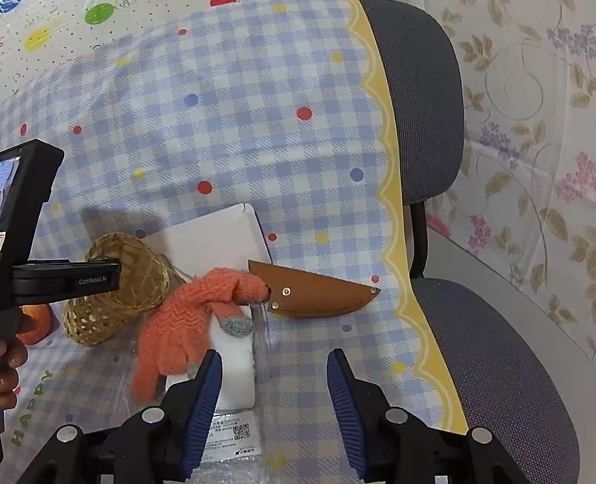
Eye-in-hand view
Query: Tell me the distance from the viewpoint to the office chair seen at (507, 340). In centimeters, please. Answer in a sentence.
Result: The office chair seen at (507, 340) sits 23.7 centimetres from the camera.
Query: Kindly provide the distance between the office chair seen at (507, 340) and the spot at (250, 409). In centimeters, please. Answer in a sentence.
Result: Going straight from the office chair seen at (507, 340) to the spot at (250, 409) covers 25.9 centimetres.
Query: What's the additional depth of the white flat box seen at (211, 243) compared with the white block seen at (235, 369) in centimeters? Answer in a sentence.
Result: Behind the white block seen at (235, 369), at a greater camera distance, sits the white flat box seen at (211, 243), by 9.4 centimetres.
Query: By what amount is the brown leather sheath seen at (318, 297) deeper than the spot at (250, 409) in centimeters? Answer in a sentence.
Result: The depth gap between the spot at (250, 409) and the farther brown leather sheath seen at (318, 297) is 10.1 centimetres.
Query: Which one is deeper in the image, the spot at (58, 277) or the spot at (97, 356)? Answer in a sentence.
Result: Of the spot at (97, 356) and the spot at (58, 277), the one with the larger depth is the spot at (97, 356).
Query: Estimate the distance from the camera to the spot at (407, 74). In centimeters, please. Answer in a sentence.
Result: The spot at (407, 74) appears at a camera distance of 28.4 centimetres.
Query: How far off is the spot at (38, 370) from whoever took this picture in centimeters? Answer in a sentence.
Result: In camera coordinates, the spot at (38, 370) has a depth of 25.0 centimetres.
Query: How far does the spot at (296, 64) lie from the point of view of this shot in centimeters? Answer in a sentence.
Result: The picture puts the spot at (296, 64) at a depth of 28.1 centimetres.
